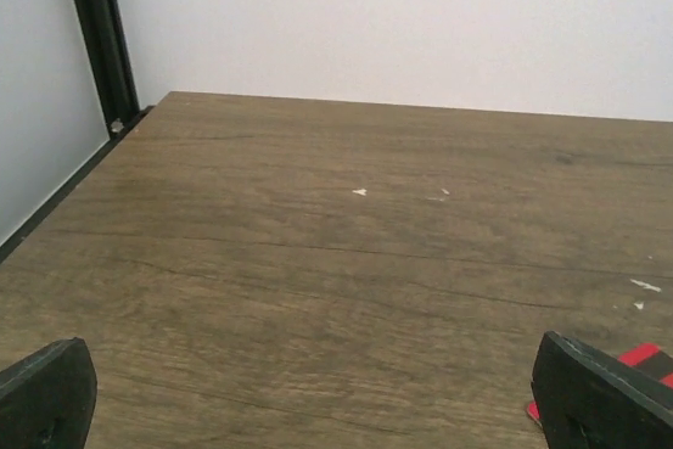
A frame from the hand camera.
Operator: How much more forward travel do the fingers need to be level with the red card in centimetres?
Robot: Around 10.6 centimeters to go.
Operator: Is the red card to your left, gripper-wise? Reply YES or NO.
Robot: NO.
